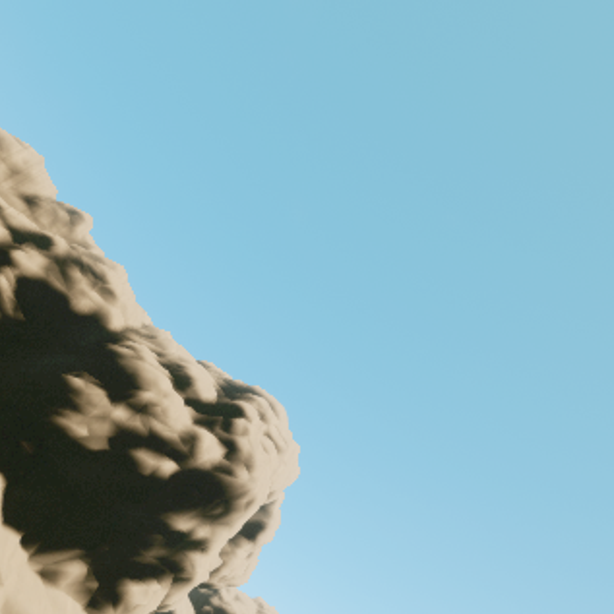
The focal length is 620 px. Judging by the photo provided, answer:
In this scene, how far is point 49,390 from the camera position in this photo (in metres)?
24.8

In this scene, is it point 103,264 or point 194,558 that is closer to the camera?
point 194,558

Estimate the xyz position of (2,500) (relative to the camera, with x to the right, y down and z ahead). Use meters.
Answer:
(-11.20, 7.11, 21.10)

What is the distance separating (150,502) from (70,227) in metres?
21.4

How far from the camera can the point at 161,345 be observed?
34442 mm

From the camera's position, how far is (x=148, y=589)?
25.2 m

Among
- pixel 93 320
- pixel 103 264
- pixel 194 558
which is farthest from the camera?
pixel 103 264

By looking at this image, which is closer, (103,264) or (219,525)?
(219,525)

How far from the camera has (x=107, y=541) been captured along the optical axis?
967 inches

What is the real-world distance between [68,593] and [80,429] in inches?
250

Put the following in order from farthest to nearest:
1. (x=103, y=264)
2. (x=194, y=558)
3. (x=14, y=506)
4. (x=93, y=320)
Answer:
(x=103, y=264) → (x=93, y=320) → (x=194, y=558) → (x=14, y=506)

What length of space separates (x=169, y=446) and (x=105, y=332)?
9.03 meters

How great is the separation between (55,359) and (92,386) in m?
3.11

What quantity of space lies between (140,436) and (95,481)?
266 centimetres

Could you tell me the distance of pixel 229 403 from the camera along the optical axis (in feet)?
107

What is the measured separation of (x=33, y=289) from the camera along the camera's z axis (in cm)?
3136

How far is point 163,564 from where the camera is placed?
86.2 ft

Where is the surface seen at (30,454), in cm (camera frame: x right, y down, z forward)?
(-1076, 571, 2244)

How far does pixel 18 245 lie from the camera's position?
3227 cm

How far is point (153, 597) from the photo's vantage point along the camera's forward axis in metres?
25.6

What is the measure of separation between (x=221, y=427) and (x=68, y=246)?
14096mm

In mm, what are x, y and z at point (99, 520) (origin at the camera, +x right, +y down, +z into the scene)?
(-8774, 8951, 24581)
